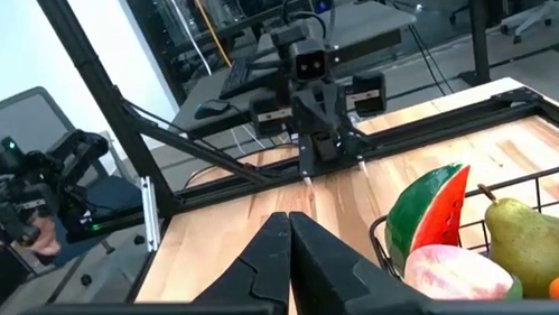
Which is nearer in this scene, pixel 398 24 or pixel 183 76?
pixel 398 24

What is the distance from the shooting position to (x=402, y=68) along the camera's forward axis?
3510 millimetres

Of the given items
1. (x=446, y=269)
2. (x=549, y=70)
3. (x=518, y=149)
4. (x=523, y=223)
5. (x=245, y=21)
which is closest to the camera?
(x=446, y=269)

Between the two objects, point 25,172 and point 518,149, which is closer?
point 518,149

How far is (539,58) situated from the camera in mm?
2809

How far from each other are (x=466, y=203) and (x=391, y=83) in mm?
2982

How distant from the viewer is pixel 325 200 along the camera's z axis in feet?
2.109

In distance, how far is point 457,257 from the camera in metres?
0.282

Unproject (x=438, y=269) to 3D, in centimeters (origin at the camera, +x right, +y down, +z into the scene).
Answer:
(12.1, 8.6, 28.1)

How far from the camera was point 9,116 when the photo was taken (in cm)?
170.1

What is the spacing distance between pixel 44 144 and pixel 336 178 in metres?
1.695

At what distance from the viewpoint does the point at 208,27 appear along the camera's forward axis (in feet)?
11.500

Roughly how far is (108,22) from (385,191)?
3252mm

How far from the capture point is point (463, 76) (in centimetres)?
294.2

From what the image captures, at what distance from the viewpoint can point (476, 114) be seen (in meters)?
0.694

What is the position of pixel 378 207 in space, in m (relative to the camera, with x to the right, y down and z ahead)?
(0.155, 0.080, 0.580)

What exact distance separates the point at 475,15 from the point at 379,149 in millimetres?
2343

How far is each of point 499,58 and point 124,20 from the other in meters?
3.225

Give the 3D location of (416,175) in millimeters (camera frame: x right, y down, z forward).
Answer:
(227, 30, 618)

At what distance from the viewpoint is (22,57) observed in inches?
100.87

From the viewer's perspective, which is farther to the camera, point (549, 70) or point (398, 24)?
point (549, 70)

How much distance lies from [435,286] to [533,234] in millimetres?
104

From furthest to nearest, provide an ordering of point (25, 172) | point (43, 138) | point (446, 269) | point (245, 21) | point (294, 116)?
point (245, 21) > point (43, 138) > point (25, 172) > point (294, 116) > point (446, 269)
